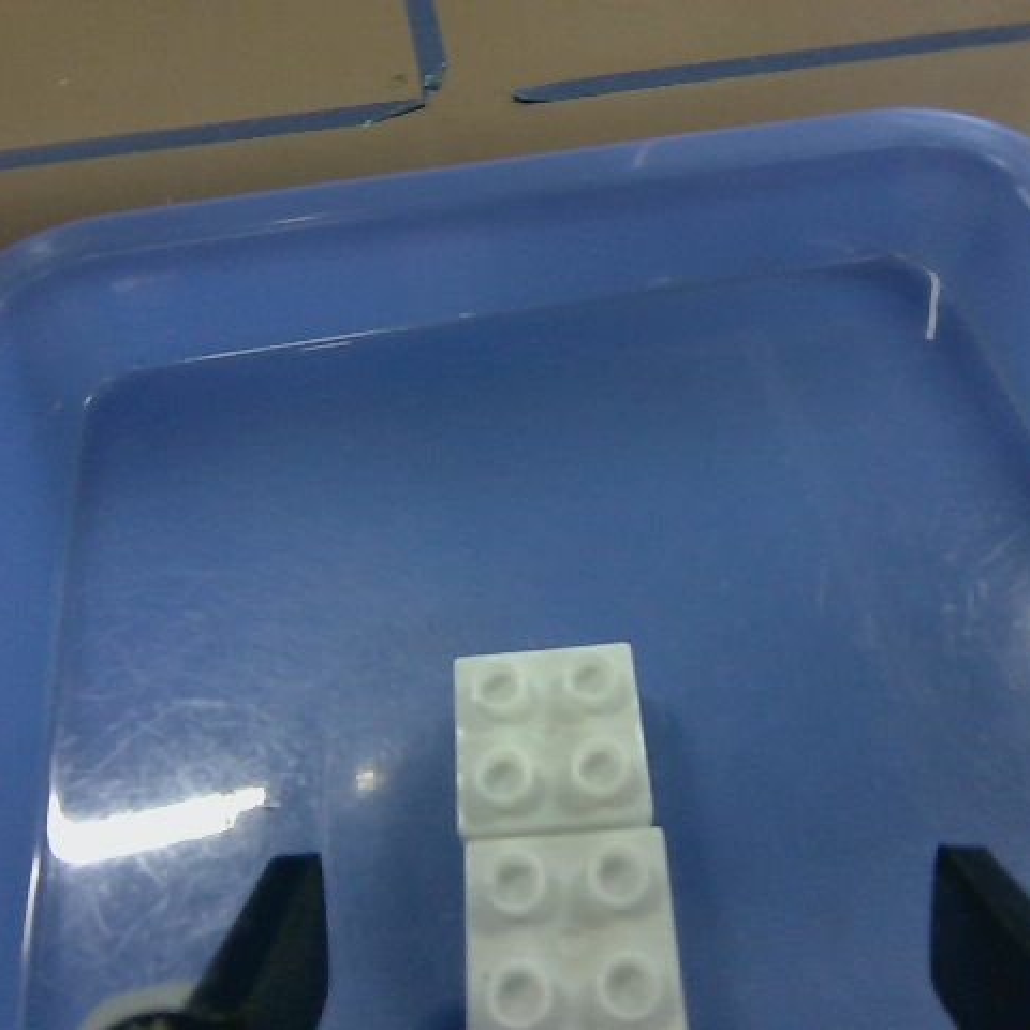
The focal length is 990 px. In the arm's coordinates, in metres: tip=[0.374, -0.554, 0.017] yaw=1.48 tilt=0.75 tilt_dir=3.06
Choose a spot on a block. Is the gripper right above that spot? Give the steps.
Block: at (548, 719)
Going straight down, the gripper lands at: (624, 881)
Offset right in the picture ≈ -0.011 m
Offset up in the picture ≈ 0.026 m
Picture right, in the arm's axes = (cos(yaw), sin(yaw)) = (cos(1.48), sin(1.48)) = (0.091, 0.996)
Picture up, in the arm's axes = (-sin(yaw), cos(yaw)) = (-0.996, 0.091)
Move = offset right × picture right + offset up × picture up = -0.011 × (0.091, 0.996) + 0.026 × (-0.996, 0.091) = (-0.027, -0.009) m
New position = tip + move = (0.374, -0.554) + (-0.027, -0.009) = (0.347, -0.563) m
Length of the move = √((-0.027)² + (-0.009)²) = 0.028 m
Lined up (within 0.02 m)? 0.028 ≥ 0.02, so no
